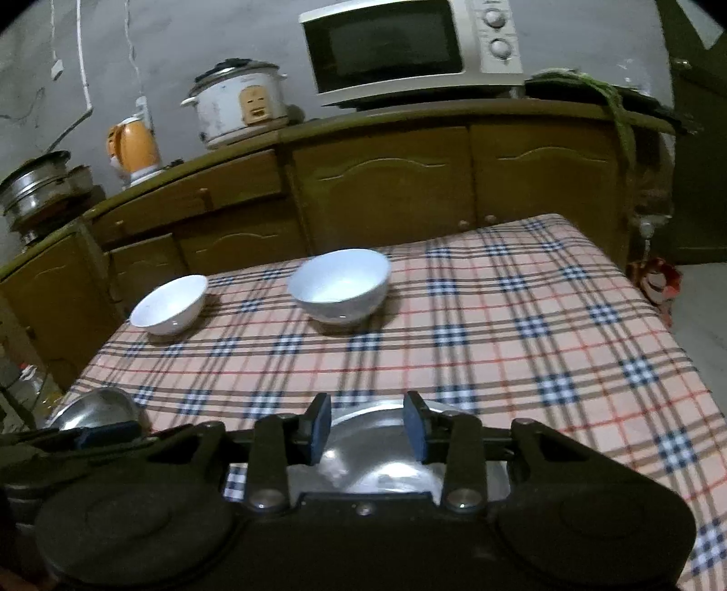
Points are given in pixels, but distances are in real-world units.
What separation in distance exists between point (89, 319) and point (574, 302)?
1.310 m

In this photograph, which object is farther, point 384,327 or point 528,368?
point 384,327

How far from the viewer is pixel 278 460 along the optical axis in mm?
69

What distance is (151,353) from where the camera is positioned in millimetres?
472

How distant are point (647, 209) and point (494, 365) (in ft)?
2.542

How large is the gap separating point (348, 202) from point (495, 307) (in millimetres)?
382

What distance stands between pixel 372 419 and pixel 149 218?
0.810m

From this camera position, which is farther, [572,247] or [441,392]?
[572,247]

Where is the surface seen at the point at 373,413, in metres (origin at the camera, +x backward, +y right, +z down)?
(-0.263, 0.006, 0.075)

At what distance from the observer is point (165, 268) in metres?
0.800

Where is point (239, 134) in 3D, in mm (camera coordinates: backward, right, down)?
(-743, -330, -481)

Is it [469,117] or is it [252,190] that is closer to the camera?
[469,117]

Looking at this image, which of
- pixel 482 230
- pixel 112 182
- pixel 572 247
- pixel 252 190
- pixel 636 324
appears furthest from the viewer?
pixel 112 182

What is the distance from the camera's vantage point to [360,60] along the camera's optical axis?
0.552m

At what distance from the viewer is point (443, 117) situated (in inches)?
21.21

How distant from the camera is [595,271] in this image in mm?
398

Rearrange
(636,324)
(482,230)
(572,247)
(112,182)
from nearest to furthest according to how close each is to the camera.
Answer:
(636,324) < (572,247) < (482,230) < (112,182)

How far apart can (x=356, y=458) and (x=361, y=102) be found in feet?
2.307

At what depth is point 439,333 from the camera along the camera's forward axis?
389 millimetres

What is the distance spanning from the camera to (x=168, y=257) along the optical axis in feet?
2.562

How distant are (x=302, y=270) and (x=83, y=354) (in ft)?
3.306

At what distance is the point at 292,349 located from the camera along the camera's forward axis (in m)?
0.417

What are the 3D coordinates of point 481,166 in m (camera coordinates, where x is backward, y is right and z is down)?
(-0.572, 0.221, -0.292)
